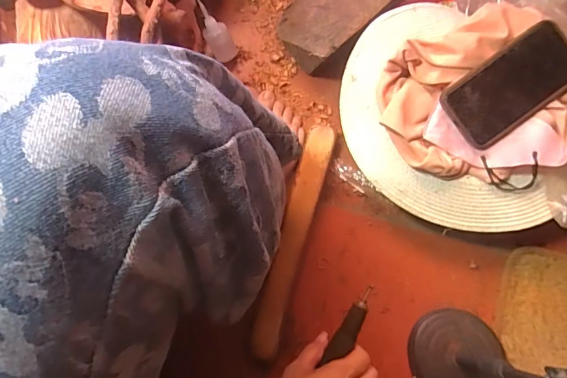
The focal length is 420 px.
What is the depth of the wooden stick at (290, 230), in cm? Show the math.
Edges: (325, 126), (258, 360)
True size ≈ 32.4 cm
Size in the image = sqrt((325 - 258)^2 + (360 - 126)^2) = 243 px
Depth = focal length * true size / size in the image = 420 * 32.4 / 243 = 56.0 cm
